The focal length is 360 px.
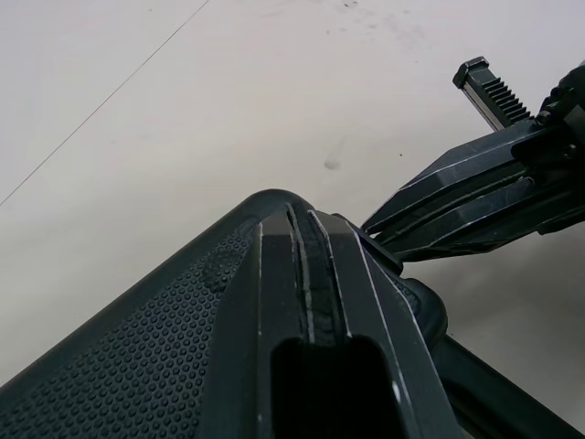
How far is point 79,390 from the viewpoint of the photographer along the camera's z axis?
0.266 ft

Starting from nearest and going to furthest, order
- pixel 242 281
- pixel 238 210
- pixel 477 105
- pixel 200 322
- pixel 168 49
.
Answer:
pixel 242 281 < pixel 200 322 < pixel 238 210 < pixel 477 105 < pixel 168 49

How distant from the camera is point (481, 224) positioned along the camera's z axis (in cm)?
10.5

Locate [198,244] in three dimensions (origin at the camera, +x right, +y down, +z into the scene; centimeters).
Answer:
(-2.8, 0.8, 10.7)

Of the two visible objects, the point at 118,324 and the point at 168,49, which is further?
the point at 168,49

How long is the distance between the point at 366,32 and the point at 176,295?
0.22m

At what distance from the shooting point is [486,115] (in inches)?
5.60

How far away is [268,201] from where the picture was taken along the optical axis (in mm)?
110

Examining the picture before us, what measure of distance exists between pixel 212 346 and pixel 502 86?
0.15 m

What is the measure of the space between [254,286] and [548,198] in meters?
0.10

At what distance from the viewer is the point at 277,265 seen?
2.57 inches

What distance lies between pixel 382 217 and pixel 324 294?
0.194 ft

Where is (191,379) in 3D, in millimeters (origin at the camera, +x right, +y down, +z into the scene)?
(-23, 36, 81)

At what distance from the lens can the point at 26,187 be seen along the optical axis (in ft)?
0.62

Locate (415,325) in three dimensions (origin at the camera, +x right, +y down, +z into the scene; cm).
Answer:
(2.1, 1.8, 6.0)

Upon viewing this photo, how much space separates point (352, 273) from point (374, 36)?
0.733 feet

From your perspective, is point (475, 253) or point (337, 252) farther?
point (475, 253)

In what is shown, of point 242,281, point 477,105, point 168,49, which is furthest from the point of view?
point 168,49

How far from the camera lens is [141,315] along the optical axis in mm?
90

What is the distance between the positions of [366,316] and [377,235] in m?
0.06

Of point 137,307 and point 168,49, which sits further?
point 168,49

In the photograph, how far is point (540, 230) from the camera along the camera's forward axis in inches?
4.38

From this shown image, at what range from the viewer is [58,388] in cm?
8.2
